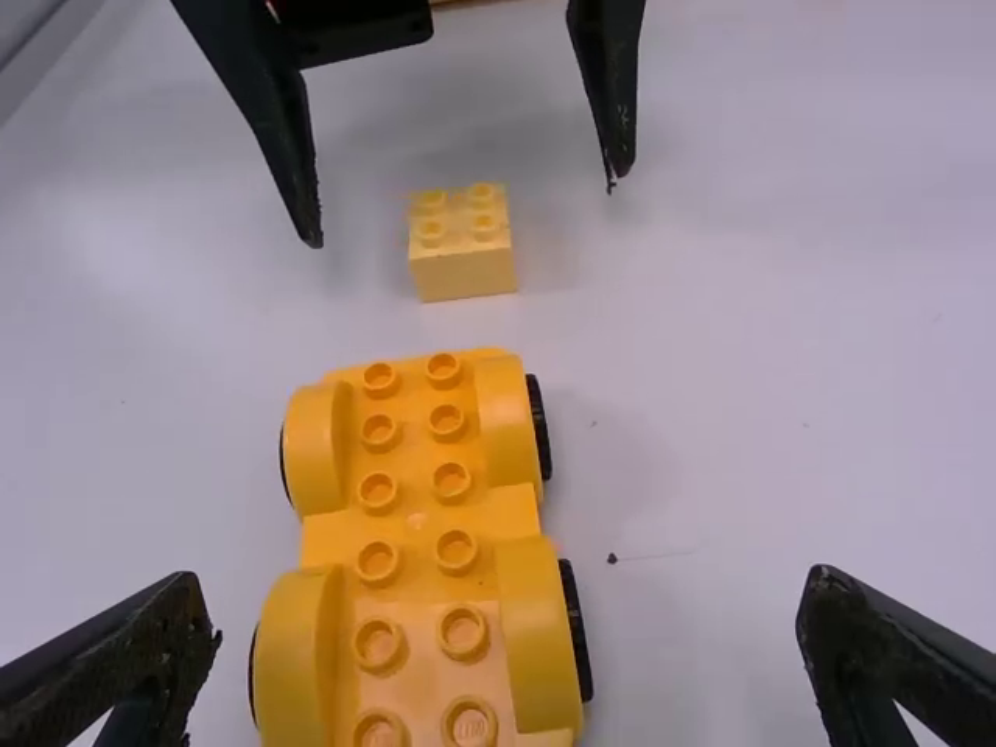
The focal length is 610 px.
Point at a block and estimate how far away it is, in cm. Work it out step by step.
Position in the image: (461, 229)
Edge pixels: (410, 248), (509, 235)
Size in pixels = sqrt((509 - 410)^2 + (248 - 235)^2) = 100 px
Physical size: about 3.1 cm
Distance = focal length * physical size / size in pixels = 610 * 3.1 / 100 = 18.9 cm
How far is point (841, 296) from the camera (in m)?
0.185
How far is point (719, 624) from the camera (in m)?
0.130
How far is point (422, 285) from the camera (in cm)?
19.5
